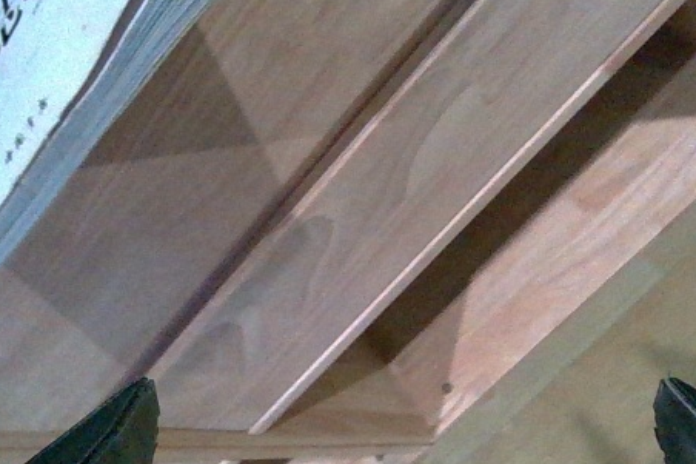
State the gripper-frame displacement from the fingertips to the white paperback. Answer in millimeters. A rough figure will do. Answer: Left 110 mm, up 44 mm, forward 138 mm
